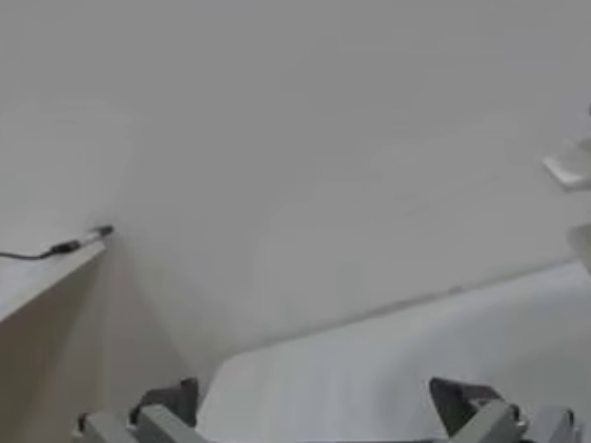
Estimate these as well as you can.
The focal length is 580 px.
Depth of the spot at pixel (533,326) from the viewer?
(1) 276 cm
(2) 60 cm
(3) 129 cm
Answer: (2)
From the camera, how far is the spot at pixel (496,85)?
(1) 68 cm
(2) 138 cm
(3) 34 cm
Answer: (1)
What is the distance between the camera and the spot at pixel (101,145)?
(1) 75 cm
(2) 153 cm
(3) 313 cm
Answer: (1)
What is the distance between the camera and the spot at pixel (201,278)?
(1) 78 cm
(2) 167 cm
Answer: (1)
